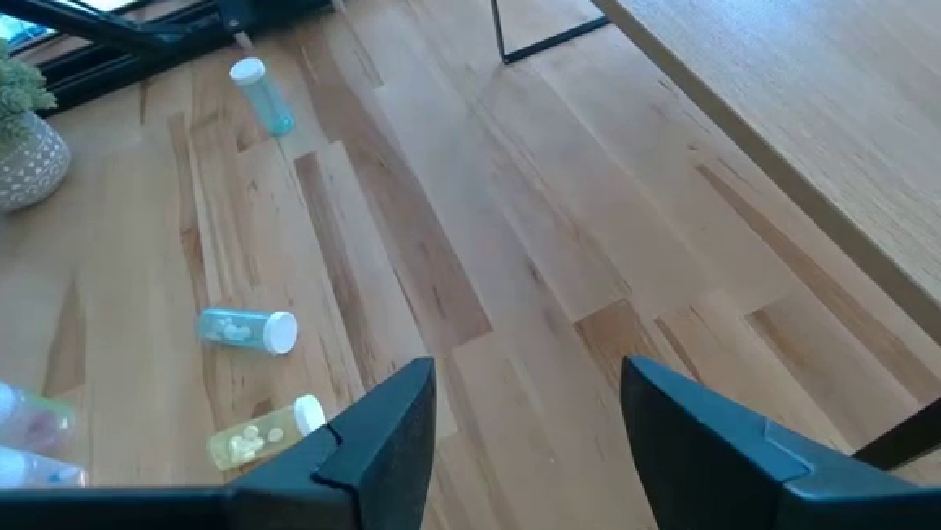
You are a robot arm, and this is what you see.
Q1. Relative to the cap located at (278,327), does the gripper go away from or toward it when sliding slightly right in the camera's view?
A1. Away from

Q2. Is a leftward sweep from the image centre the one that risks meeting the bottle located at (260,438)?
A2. Yes

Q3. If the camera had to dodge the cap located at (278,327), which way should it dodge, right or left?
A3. Right

